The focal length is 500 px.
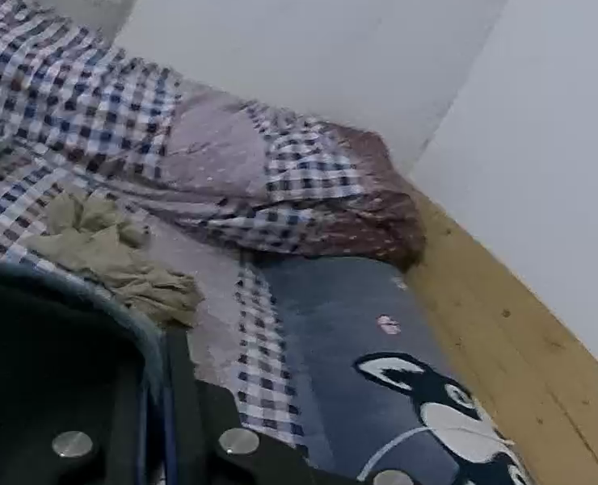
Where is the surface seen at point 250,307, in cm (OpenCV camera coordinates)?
(-10.1, 14.0, 106.1)

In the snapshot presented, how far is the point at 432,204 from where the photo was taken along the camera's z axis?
1381mm

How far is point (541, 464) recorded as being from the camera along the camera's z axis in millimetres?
713

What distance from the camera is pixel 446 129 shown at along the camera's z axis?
1.63 meters

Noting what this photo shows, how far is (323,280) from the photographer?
3.818ft

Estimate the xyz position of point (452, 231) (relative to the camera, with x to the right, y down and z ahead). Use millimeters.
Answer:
(412, -25, 1277)

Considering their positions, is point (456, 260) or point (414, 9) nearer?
point (456, 260)

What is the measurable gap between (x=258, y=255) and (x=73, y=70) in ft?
2.18

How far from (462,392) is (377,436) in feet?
0.89

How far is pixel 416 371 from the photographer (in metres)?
0.83

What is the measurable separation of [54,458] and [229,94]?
147.0 cm

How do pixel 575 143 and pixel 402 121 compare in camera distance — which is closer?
pixel 575 143

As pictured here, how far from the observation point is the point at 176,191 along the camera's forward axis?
1093 millimetres

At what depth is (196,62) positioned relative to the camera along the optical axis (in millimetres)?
1441

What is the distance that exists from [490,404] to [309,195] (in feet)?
2.04

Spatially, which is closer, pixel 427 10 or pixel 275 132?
pixel 275 132

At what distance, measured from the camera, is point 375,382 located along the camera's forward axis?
0.78 meters

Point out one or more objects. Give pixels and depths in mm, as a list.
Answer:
- rolled checked quilt (162, 124): 1065 mm
- crumpled beige garment (113, 253): 755 mm
